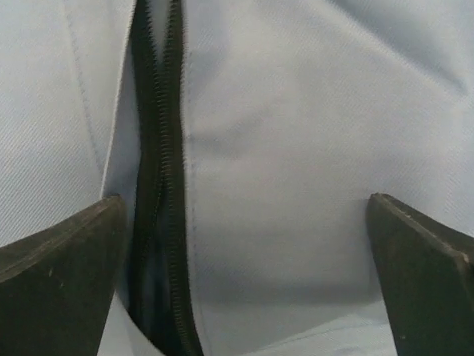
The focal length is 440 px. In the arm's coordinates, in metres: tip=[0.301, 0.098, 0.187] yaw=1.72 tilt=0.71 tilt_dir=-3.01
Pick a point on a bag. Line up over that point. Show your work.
Bag: at (313, 70)
Where the gripper would land: (232, 179)
Gap right in the image ≈ 0.032 m
Gap up in the image ≈ 0.043 m
Image right, in the arm's axes = (cos(yaw), sin(yaw)) = (cos(1.72), sin(1.72)) = (-0.149, 0.989)
Image up, in the arm's axes = (-sin(yaw), cos(yaw)) = (-0.989, -0.149)
Move = gap right · image right + gap up · image up = 0.032 · (-0.149, 0.989) + 0.043 · (-0.989, -0.149) = (-0.047, 0.025) m
Target = tip + move = (0.301, 0.098) + (-0.047, 0.025) = (0.254, 0.123) m
Length of the move = √((-0.047)² + 0.025²) = 0.053 m
Already lined up (within 0.02 m)? 0.053 ≥ 0.02, so no
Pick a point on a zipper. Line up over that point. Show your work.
Zipper: at (160, 191)
Where the gripper would land: (232, 179)
Gap right in the image ≈ -0.028 m
Gap up in the image ≈ -0.005 m
Image right, in the arm's axes = (cos(yaw), sin(yaw)) = (cos(1.72), sin(1.72)) = (-0.149, 0.989)
Image up, in the arm's axes = (-sin(yaw), cos(yaw)) = (-0.989, -0.149)
Move = gap right · image right + gap up · image up = -0.028 · (-0.149, 0.989) + (-0.005) · (-0.989, -0.149) = (0.009, -0.027) m
Target = tip + move = (0.301, 0.098) + (0.009, -0.027) = (0.310, 0.071) m
Length of the move = √(0.009² + (-0.027)²) = 0.028 m
Already lined up (within 0.02 m)? 0.028 ≥ 0.02, so no
